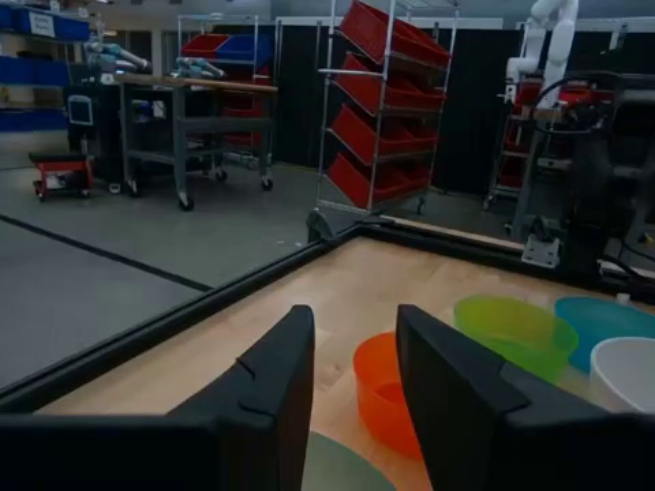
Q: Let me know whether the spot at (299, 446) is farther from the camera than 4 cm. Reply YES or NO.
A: YES
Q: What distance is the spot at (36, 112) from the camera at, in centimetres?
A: 562.2 cm
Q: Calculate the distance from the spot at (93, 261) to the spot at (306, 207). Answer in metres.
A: 2.035 m
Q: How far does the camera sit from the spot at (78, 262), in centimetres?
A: 249.2 cm
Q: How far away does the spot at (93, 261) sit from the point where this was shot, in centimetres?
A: 253.2 cm
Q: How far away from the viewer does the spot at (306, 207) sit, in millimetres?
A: 4144 mm
